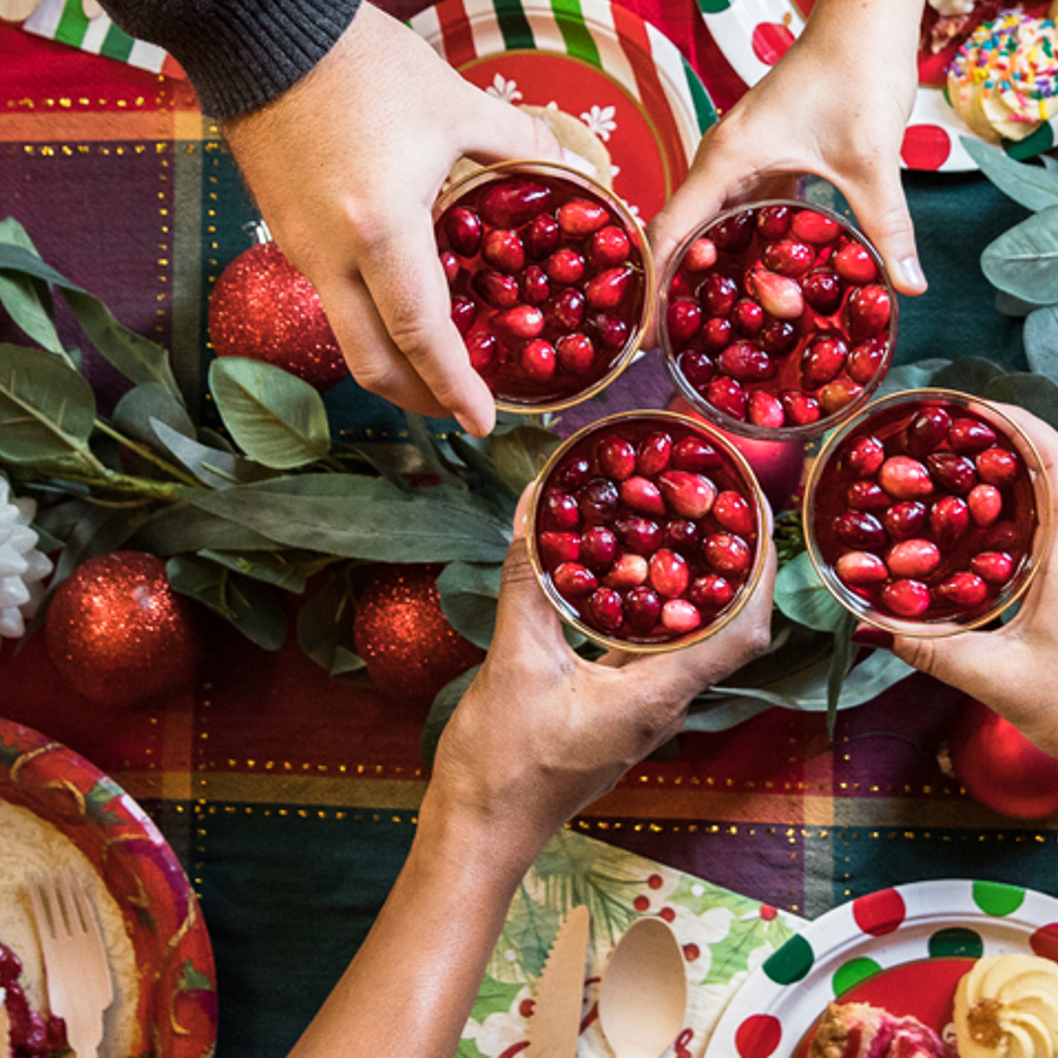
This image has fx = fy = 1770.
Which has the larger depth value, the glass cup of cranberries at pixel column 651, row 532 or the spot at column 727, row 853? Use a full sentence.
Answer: Of the glass cup of cranberries at pixel column 651, row 532 and the spot at column 727, row 853, the camera is farther from the spot at column 727, row 853.
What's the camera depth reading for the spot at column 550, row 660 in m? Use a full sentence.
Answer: Along the camera's viewing axis, the spot at column 550, row 660 is 0.548 metres out.
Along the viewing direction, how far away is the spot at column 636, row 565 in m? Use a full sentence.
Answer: The camera sees the spot at column 636, row 565 at a depth of 0.527 metres.
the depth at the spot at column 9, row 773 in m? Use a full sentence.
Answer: From the viewpoint of this photo, the spot at column 9, row 773 is 0.655 metres away.
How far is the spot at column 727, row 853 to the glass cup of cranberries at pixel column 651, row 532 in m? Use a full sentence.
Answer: A straight line from the spot at column 727, row 853 to the glass cup of cranberries at pixel column 651, row 532 would be 0.202 metres long.
